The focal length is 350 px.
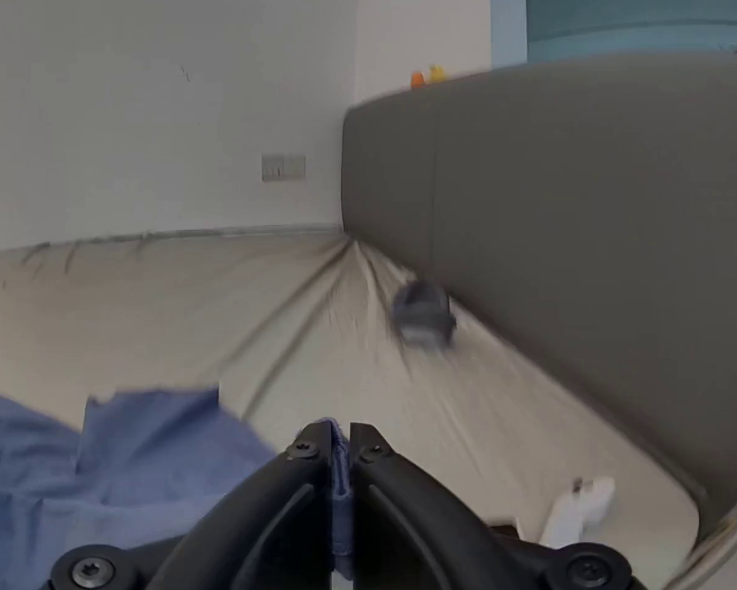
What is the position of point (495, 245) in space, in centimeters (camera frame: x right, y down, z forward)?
(23.2, -8.8, 60.8)

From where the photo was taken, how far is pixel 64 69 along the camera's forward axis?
80.8 cm

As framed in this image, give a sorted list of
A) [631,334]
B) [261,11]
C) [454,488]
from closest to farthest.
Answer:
[454,488]
[631,334]
[261,11]

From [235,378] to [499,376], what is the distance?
0.403m

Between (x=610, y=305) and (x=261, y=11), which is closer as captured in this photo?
(x=610, y=305)

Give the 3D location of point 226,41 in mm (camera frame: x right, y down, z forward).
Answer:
(-533, -980, 1042)

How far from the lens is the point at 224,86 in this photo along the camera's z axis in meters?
1.113

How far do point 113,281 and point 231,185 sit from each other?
67.2 cm

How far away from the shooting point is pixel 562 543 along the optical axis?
24.3cm

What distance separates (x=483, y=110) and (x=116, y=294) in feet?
2.930

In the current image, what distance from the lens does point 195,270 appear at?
873mm

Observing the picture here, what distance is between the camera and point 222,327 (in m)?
0.607

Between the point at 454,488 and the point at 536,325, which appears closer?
the point at 454,488

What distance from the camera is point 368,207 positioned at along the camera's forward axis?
1.151 metres

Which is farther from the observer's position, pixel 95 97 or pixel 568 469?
pixel 95 97

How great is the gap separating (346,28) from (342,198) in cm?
74.5

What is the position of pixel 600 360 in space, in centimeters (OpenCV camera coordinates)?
(33.0, 9.5, 42.6)

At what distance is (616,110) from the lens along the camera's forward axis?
1.129 ft

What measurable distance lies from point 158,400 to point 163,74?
4.128 ft

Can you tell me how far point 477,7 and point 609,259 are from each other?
63.3 centimetres

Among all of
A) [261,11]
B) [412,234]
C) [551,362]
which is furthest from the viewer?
[261,11]

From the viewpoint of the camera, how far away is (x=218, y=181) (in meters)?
1.250

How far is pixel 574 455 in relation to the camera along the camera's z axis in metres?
0.364
